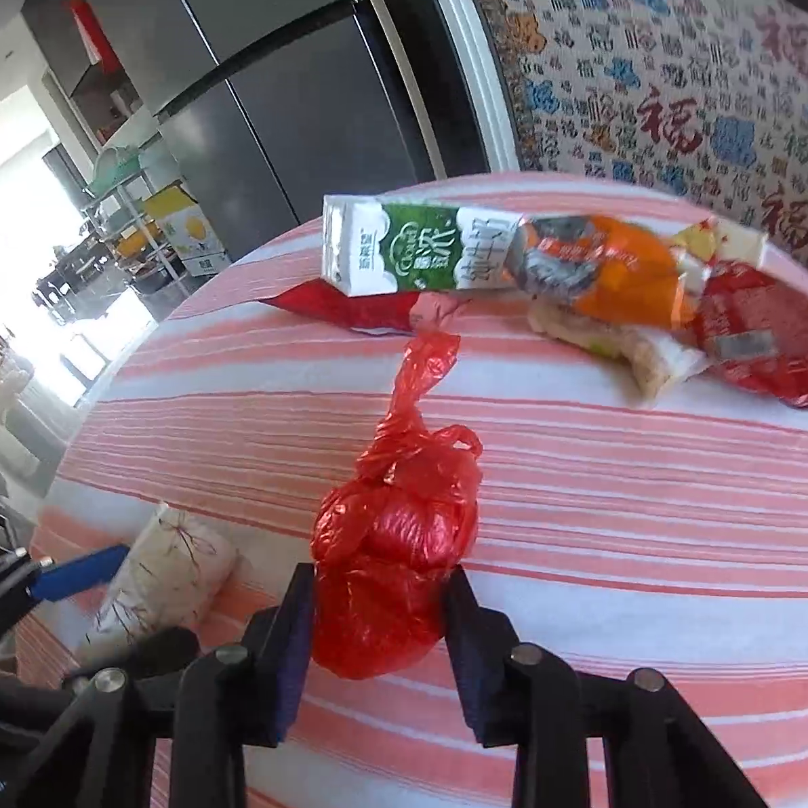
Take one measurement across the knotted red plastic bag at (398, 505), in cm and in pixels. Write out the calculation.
Actual size: about 3.9 cm
Endpoints: (340, 486), (476, 532)
Size in the image = sqrt((476 - 340)^2 + (532 - 486)^2) = 144 px
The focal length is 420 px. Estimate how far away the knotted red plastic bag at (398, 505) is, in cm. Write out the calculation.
Distance from the camera = focal length * actual size / size in the image = 420 * 3.9 / 144 = 11.4 cm
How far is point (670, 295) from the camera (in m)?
0.11
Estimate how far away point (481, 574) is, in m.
0.13
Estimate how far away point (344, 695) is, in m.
0.12
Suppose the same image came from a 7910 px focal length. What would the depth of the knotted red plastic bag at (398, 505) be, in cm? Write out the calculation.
Distance from the camera = focal length * actual size / size in the image = 7910 * 3.9 / 144 = 214.2 cm
